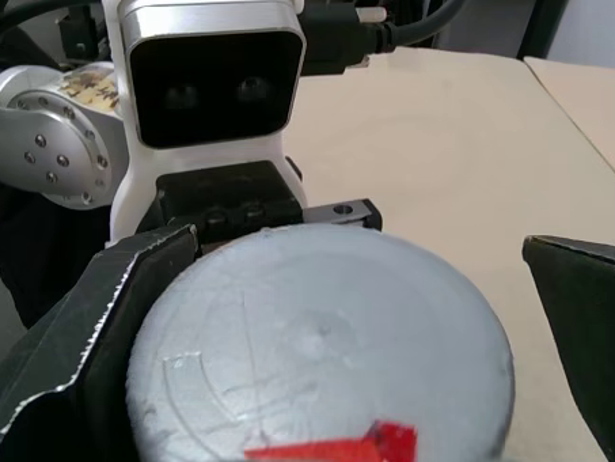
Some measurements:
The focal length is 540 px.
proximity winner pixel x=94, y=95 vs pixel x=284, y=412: pixel x=284, y=412
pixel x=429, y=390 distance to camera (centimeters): 6.5
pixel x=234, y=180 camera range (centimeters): 15.0
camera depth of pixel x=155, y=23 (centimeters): 11.2
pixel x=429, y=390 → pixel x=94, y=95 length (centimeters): 19.3
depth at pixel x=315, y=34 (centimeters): 14.5
